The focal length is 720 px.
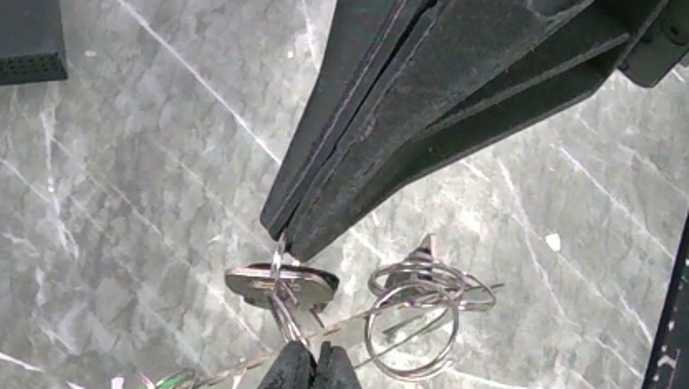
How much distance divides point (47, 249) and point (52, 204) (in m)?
0.024

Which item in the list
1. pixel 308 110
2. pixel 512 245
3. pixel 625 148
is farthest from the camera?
pixel 625 148

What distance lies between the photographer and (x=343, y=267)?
0.376 meters

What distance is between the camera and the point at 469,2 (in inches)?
4.32

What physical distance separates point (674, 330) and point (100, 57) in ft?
1.151

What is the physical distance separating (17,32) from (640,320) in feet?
1.189

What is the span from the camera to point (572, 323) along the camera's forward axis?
0.386m

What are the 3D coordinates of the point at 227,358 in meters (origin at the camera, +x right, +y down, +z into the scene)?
(-0.058, 0.081, 0.349)

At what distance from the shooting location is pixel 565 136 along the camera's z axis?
427 millimetres

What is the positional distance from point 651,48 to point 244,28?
0.300 meters

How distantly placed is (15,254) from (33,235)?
1.2 cm

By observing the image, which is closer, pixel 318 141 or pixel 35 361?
pixel 318 141

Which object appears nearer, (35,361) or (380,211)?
(35,361)

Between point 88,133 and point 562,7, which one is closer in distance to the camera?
point 562,7

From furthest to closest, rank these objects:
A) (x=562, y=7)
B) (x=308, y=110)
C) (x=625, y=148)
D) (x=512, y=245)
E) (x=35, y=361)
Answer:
(x=625, y=148)
(x=512, y=245)
(x=35, y=361)
(x=308, y=110)
(x=562, y=7)

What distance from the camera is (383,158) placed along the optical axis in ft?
0.429

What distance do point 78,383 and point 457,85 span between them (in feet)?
0.924

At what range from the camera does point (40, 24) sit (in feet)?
1.215

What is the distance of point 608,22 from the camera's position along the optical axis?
0.137 m

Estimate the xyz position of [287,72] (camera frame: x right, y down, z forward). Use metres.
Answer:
(-0.032, -0.068, 0.411)

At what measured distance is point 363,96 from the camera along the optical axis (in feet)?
0.424

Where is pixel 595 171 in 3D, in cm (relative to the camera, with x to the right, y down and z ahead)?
(14.8, -1.3, 42.2)

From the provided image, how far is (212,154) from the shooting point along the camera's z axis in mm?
386
